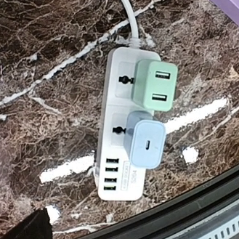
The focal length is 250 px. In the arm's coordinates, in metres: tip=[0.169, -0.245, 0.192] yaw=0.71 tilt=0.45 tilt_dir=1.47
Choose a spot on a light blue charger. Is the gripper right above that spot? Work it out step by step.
Light blue charger: pixel (145, 144)
Going straight down, the gripper lands at: (104, 134)
Gap right in the picture ≈ 0.028 m
Gap up in the picture ≈ 0.001 m
Picture right, in the arm's axes = (cos(yaw), sin(yaw)) = (cos(0.71), sin(0.71)) = (0.758, 0.652)
Picture up, in the arm's axes = (-sin(yaw), cos(yaw)) = (-0.652, 0.758)
Move = gap right × picture right + gap up × picture up = 0.028 × (0.758, 0.652) + 0.001 × (-0.652, 0.758) = (0.021, 0.019) m
Goal = tip + move = (0.169, -0.245) + (0.021, 0.019) = (0.190, -0.226) m
Length of the move = √(0.021² + 0.019²) = 0.028 m
Lined up (within 0.02 m)? 0.028 ≥ 0.02, so no
